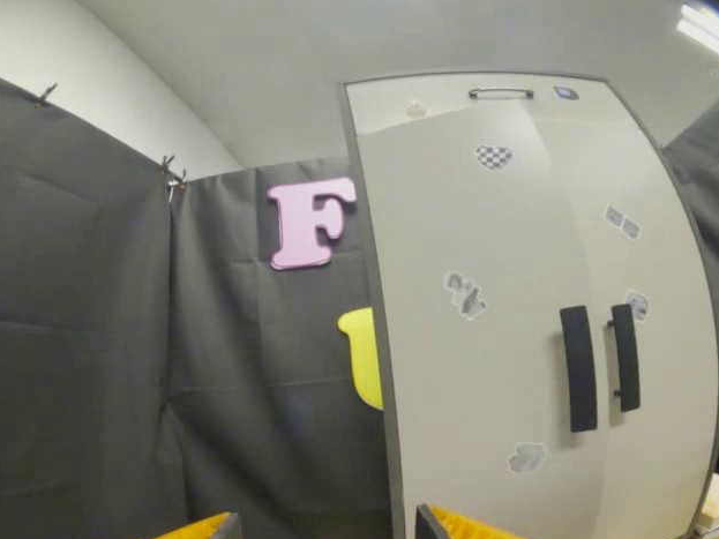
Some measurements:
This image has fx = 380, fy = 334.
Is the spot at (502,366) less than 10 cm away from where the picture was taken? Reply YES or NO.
NO
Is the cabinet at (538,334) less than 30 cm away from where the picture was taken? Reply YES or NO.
YES
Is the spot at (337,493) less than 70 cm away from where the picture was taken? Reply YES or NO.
YES
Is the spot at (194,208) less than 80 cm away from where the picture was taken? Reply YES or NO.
YES
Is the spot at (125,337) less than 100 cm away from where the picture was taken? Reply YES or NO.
YES
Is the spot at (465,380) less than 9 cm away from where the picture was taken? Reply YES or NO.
NO
